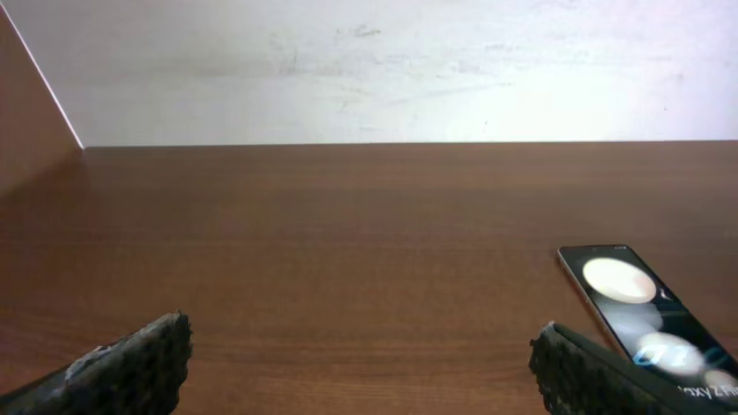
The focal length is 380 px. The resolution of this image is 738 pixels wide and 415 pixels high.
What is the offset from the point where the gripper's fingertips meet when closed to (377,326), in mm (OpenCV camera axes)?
(7, 63, 212)

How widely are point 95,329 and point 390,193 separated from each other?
0.334 meters

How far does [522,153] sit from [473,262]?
0.897 feet

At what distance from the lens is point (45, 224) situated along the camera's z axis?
0.454 m

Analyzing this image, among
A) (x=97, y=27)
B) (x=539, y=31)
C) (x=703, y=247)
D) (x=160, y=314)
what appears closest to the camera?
(x=160, y=314)

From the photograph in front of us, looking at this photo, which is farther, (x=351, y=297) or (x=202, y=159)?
(x=202, y=159)

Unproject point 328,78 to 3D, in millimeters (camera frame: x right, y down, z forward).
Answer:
(-65, -197, 570)

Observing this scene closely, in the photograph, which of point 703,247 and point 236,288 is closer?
point 236,288

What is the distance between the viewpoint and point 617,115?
571mm

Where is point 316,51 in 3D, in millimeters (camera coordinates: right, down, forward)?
(-79, -231, 549)

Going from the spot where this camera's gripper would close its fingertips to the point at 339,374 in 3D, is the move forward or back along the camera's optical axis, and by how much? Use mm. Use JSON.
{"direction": "forward", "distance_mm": 177}

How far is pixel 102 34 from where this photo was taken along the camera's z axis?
556mm

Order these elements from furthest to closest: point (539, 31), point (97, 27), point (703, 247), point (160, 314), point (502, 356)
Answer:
point (97, 27), point (539, 31), point (703, 247), point (160, 314), point (502, 356)

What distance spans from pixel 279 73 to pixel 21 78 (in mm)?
394

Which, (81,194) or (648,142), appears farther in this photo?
(648,142)

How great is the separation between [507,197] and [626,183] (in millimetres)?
164

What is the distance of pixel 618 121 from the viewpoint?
57.6 cm

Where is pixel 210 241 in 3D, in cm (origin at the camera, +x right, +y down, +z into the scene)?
(-17.7, 3.7, 41.4)

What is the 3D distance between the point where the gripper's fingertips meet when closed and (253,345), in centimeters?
23.3

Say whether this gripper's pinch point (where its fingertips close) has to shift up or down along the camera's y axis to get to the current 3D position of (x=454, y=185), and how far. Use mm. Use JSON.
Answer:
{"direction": "up", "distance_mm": 65}

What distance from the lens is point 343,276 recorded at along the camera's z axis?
359 mm

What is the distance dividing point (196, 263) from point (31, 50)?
19.69 inches

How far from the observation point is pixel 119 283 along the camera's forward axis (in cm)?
36.2

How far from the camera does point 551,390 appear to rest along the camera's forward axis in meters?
0.093

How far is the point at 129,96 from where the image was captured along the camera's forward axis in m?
0.607

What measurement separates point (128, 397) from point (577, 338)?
95mm

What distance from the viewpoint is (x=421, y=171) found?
1.746ft
